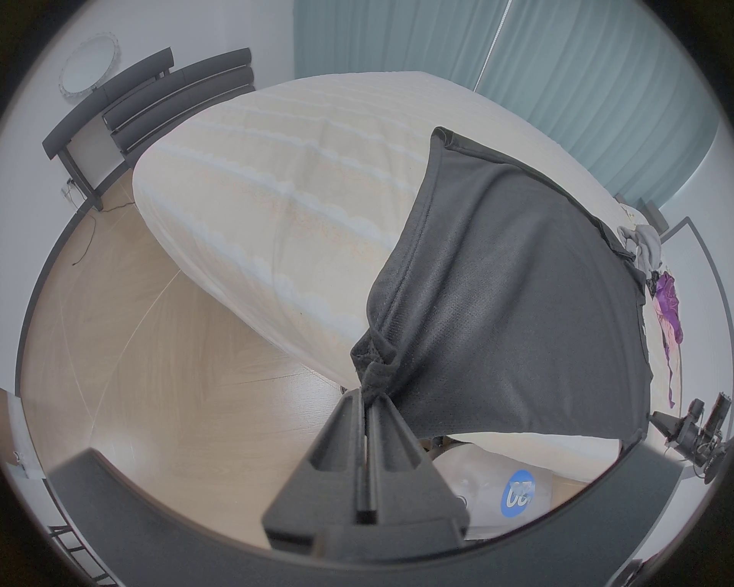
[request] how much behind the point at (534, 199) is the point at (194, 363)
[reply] About 9.7 inches.
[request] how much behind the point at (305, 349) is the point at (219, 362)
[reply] About 11.1 inches.
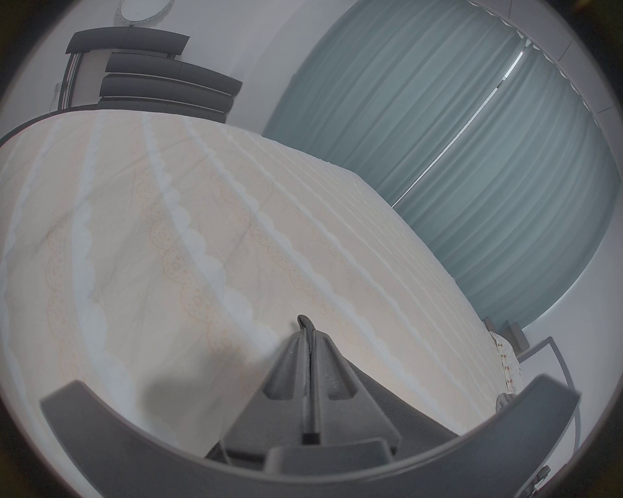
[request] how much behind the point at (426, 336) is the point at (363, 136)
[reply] About 38.7 inches.
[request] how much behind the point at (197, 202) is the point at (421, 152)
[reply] About 33.8 inches.
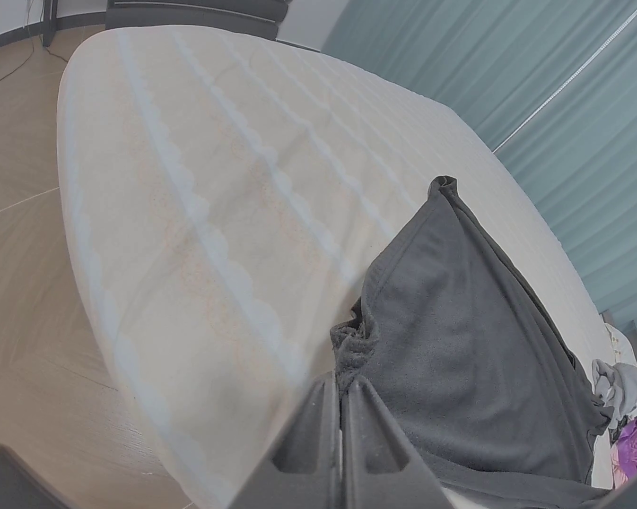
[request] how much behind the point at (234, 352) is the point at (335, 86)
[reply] About 10.5 inches.
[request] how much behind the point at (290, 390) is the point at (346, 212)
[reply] About 3.7 inches.
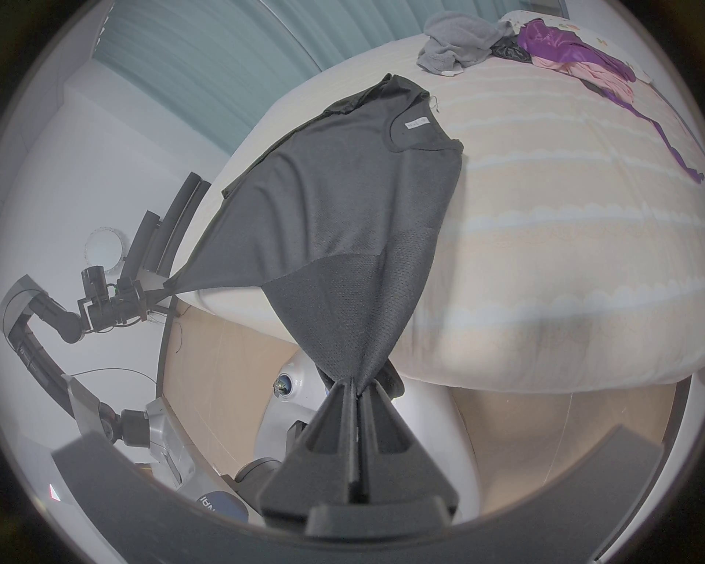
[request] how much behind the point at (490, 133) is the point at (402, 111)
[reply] About 3.0 inches.
